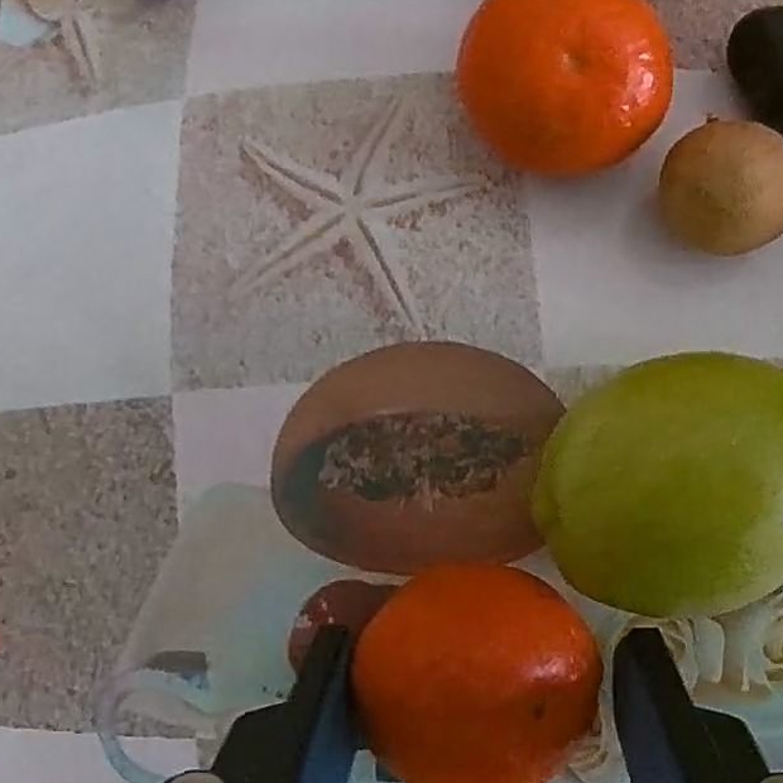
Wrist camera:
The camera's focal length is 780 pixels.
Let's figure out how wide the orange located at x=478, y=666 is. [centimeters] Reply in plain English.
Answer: Around 3.3 cm, I'd say.
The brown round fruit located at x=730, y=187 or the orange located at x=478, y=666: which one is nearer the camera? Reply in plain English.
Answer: The orange is closer to the camera.
